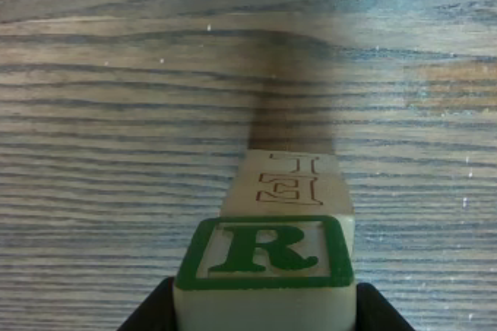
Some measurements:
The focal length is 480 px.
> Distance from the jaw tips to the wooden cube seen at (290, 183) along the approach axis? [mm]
36 mm.
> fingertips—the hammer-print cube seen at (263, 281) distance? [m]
0.019 m.
